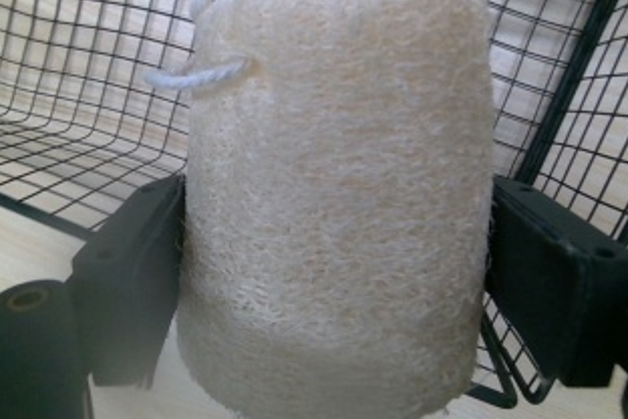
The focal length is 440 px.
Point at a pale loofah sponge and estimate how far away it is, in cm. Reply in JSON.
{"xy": [339, 198], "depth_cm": 6.8}
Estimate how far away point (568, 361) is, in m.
0.068
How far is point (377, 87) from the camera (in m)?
0.065
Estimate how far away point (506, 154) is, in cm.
18.9
